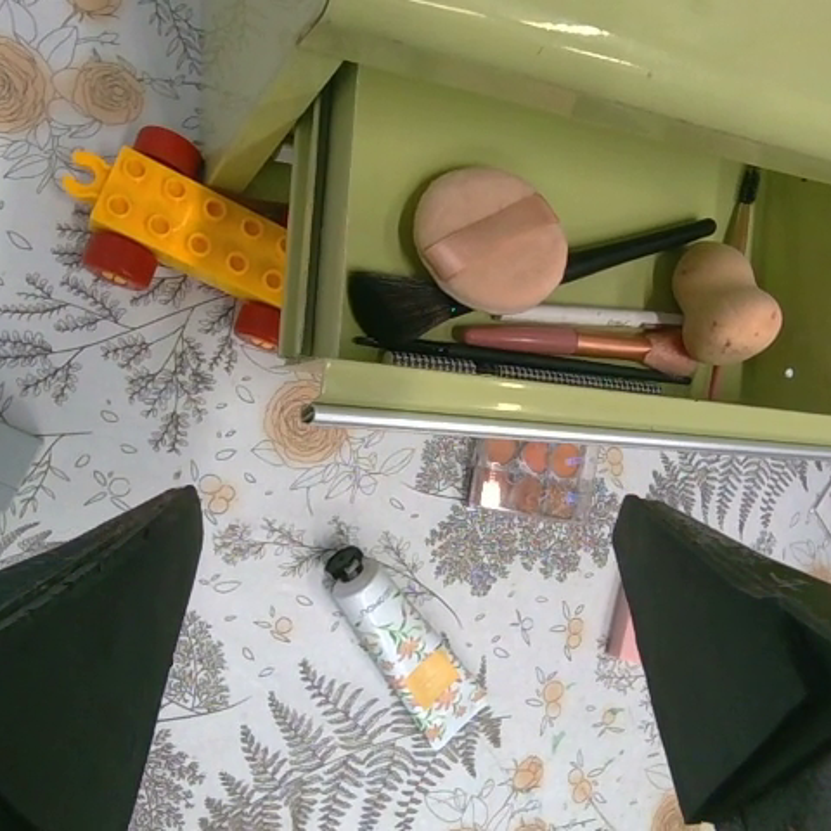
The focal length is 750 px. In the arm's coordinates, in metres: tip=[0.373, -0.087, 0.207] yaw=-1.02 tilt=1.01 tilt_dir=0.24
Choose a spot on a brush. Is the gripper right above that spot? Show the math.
Brush: pixel (402, 303)
Where the gripper would land: (216, 490)
Gap right in the image: about 0.044 m
Gap up in the image: about 0.067 m
Image right, in the arm's axes = (cos(yaw), sin(yaw)) = (cos(-1.02), sin(-1.02)) = (0.523, -0.852)
Image up, in the arm's axes = (-sin(yaw), cos(yaw)) = (0.852, 0.523)
Move = gap right * image right + gap up * image up = 0.044 * (0.523, -0.852) + 0.067 * (0.852, 0.523) = (0.080, -0.002) m
Target = tip + move = (0.373, -0.087) + (0.080, -0.002) = (0.453, -0.089) m
Length of the move = sqrt(0.080^2 + (-0.002)^2) = 0.080 m
Lined up (within 0.02 m)? 0.080 >= 0.02, so no
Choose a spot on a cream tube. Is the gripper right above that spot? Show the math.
Cream tube: pixel (444, 696)
Where the gripper would land: (216, 490)
Gap right in the image: about 0.110 m
Gap up in the image: about -0.100 m
Image right, in the arm's axes = (cos(yaw), sin(yaw)) = (cos(-1.02), sin(-1.02)) = (0.523, -0.852)
Image up, in the arm's axes = (-sin(yaw), cos(yaw)) = (0.852, 0.523)
Move = gap right * image right + gap up * image up = 0.110 * (0.523, -0.852) + (-0.100) * (0.852, 0.523) = (-0.028, -0.146) m
Target = tip + move = (0.373, -0.087) + (-0.028, -0.146) = (0.345, -0.233) m
Length of the move = sqrt((-0.028)^2 + (-0.146)^2) = 0.149 m
Lined up (within 0.02 m)? 0.149 >= 0.02, so no
